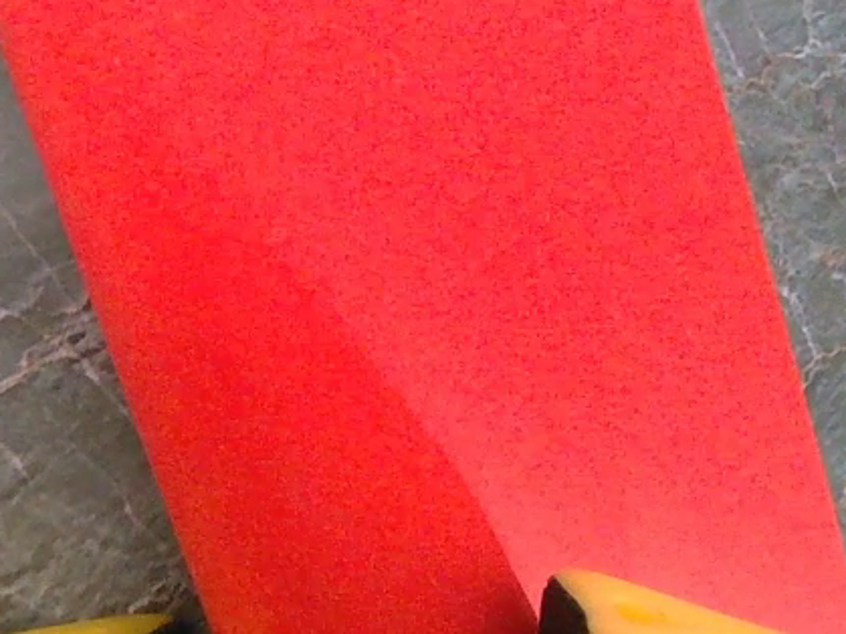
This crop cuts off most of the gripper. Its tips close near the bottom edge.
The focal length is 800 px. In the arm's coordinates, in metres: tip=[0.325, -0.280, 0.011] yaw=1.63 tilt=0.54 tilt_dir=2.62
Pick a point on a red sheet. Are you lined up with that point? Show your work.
Red sheet: at (384, 136)
Where the gripper would land: (351, 614)
Error right in the image ≈ 0.003 m
Error up in the image ≈ 0.057 m
Image right, in the arm's axes = (cos(yaw), sin(yaw)) = (cos(1.63), sin(1.63)) = (-0.059, 0.998)
Image up, in the arm's axes = (-sin(yaw), cos(yaw)) = (-0.998, -0.059)
Move = error right × image right + error up × image up = 0.003 × (-0.059, 0.998) + 0.057 × (-0.998, -0.059) = (-0.057, 0.000) m
Target = tip + move = (0.325, -0.280) + (-0.057, 0.000) = (0.268, -0.280) m
Length of the move = √((-0.057)² + 0.000²) = 0.057 m
Lined up (within 0.02 m)? 0.057 ≥ 0.02, so no
